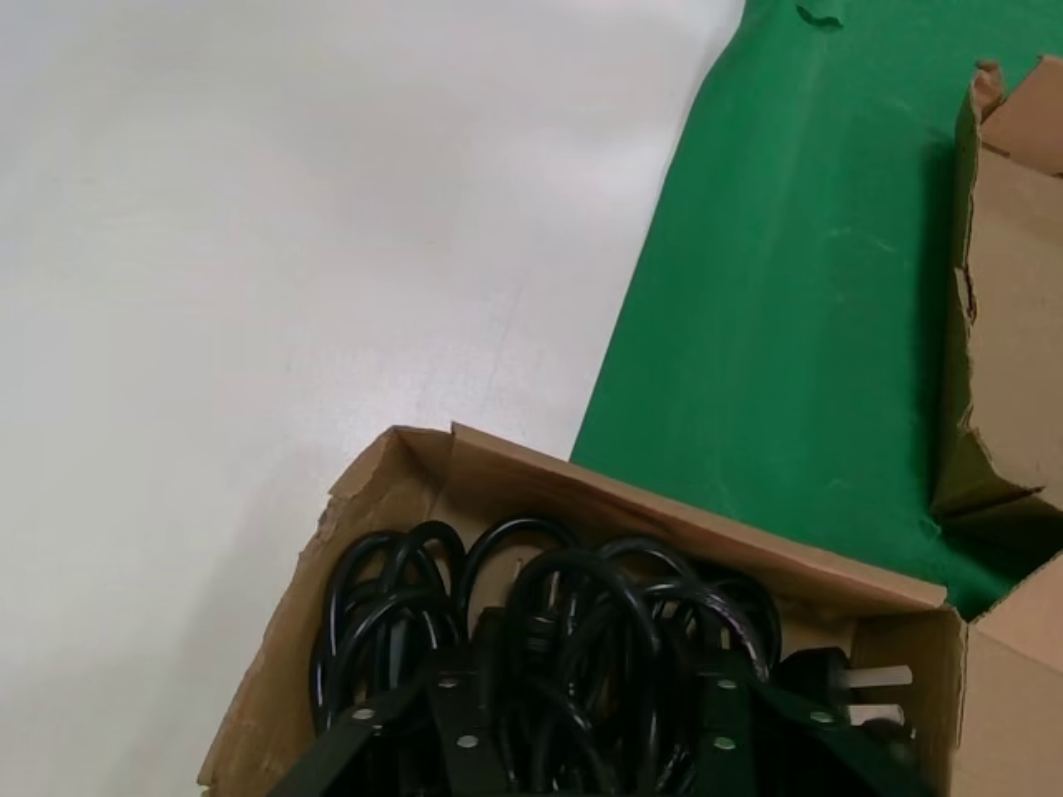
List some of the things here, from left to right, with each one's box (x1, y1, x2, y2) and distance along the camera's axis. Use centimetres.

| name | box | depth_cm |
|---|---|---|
| brown cardboard box | [199, 427, 1063, 797] | 20.9 |
| green sheet | [573, 0, 1063, 616] | 30.2 |
| brown cardboard box | [933, 56, 1063, 551] | 24.4 |

